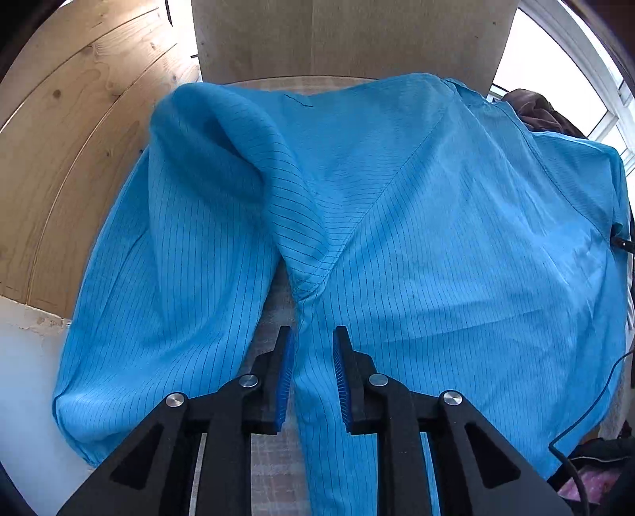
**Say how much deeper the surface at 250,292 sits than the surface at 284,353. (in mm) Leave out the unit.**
63

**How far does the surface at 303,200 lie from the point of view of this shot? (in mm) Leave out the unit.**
162

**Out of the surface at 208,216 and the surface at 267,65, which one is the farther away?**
surface at 267,65

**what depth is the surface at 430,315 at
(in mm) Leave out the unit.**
171

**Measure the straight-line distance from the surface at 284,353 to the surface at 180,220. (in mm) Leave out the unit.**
130

